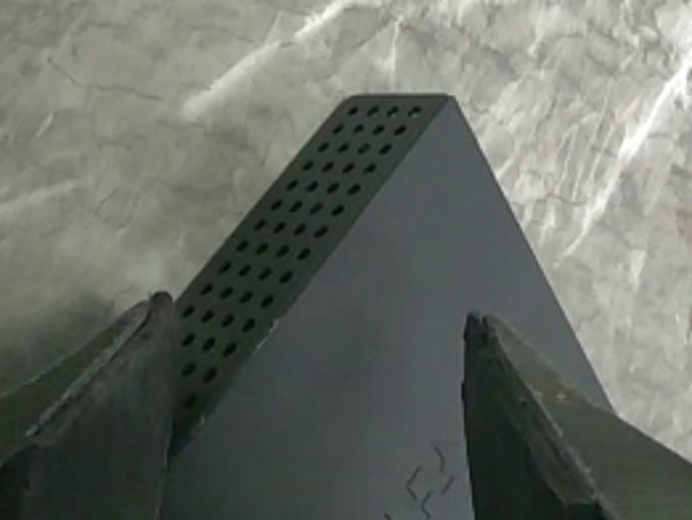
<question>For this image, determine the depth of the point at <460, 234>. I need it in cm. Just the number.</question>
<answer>19.0</answer>
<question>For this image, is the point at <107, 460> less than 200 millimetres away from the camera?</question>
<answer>Yes.</answer>
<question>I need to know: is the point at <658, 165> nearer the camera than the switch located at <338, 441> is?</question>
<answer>No.</answer>
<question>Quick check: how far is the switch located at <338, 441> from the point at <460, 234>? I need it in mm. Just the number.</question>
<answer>45</answer>
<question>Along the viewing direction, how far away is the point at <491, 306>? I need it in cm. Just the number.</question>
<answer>19.7</answer>
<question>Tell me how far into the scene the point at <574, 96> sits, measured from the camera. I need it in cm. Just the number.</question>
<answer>25.4</answer>
